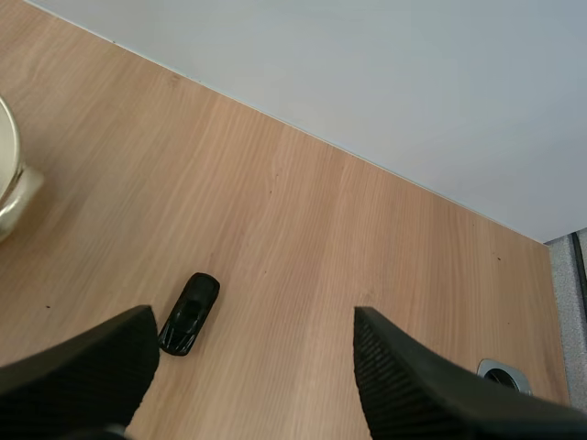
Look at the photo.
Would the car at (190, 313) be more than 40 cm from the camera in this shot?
no
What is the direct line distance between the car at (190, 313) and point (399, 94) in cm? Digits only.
28.4
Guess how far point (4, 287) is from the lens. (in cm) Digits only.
26.2
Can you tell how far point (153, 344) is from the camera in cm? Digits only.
11.1
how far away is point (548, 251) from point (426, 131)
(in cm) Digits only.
28.6
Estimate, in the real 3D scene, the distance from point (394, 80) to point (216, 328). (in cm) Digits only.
28.3
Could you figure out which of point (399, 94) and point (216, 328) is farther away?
point (399, 94)
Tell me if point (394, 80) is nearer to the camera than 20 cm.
no
